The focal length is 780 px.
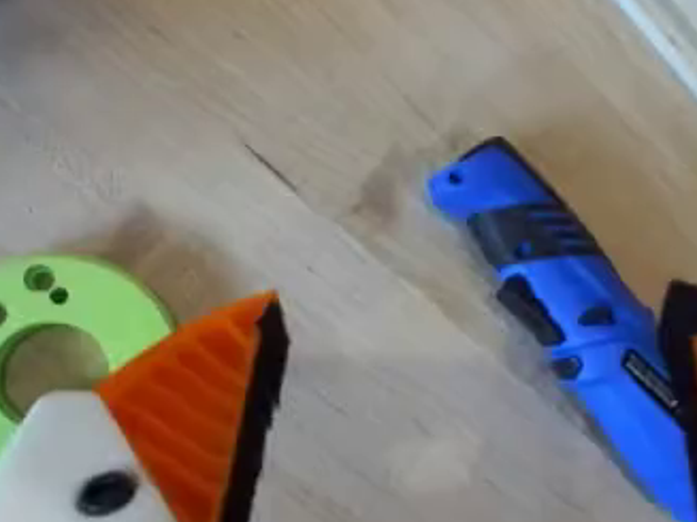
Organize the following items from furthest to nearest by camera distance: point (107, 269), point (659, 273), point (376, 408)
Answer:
point (659, 273) > point (376, 408) > point (107, 269)

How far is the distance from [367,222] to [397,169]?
0.100 ft

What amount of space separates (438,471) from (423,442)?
0.050ft

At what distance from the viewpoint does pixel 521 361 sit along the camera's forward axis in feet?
1.196

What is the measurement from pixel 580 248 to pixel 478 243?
0.046 meters

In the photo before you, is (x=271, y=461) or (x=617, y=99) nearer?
(x=271, y=461)

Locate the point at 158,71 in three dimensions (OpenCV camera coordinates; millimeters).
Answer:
(-79, -81, 351)

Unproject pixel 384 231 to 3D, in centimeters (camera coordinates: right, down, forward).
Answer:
(1.7, -1.4, 36.1)

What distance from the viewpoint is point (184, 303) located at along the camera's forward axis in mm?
334

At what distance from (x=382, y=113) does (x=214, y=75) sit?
0.076 m

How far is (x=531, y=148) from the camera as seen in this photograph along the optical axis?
0.388 metres

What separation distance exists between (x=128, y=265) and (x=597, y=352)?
0.655 feet

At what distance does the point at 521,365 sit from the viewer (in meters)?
0.364

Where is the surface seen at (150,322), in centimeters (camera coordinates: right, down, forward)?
(-7.4, 2.4, 31.0)

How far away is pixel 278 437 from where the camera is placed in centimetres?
33.2

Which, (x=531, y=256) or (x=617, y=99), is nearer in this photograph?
(x=531, y=256)

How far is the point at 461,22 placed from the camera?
392mm

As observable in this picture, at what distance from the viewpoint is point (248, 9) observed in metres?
0.366

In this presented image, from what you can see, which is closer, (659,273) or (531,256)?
(531,256)

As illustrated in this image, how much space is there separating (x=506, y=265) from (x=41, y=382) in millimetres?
192

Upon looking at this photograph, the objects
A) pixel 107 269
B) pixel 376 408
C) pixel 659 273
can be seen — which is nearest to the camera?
pixel 107 269

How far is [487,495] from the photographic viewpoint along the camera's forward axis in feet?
1.142

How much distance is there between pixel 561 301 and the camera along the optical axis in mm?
333
